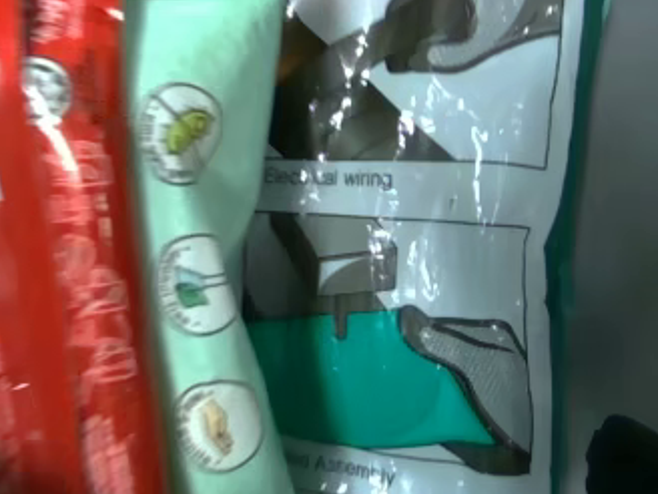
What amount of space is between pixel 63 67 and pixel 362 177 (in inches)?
2.05

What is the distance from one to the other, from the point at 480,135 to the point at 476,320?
29mm

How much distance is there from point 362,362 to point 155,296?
4.2 cm

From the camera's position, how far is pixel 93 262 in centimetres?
7.7

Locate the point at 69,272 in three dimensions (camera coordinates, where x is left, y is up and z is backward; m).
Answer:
(0.032, -0.003, -0.077)

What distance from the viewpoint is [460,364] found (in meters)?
0.107

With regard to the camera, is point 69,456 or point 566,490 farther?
point 566,490

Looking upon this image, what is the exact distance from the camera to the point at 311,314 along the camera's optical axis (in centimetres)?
11.2

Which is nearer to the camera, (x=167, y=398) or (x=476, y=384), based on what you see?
(x=167, y=398)

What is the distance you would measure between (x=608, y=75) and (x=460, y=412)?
0.061 m

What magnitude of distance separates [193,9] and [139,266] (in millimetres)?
34

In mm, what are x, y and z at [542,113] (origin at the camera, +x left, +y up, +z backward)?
(-33, 21, -105)

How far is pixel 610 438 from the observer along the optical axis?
9.0cm

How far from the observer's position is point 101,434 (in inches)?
3.10

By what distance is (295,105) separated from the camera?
112 mm

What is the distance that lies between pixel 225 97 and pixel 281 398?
5.5 cm

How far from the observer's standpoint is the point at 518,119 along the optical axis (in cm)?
10.5

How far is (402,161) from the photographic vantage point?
0.107m

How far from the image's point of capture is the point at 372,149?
4.28 inches

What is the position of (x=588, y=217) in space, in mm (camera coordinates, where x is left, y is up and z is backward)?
(-43, 5, -115)
